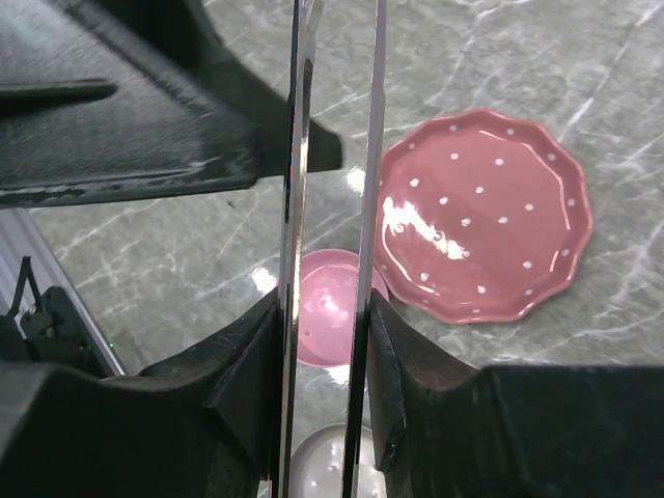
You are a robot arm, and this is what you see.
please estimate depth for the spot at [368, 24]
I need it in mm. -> about 455 mm
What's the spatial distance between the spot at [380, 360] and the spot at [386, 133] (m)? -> about 0.364 m
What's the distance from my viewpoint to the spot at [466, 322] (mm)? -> about 346 mm
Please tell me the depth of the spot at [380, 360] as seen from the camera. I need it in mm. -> about 93 mm
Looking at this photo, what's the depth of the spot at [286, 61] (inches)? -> about 18.8 in
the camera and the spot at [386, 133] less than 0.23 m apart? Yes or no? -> no
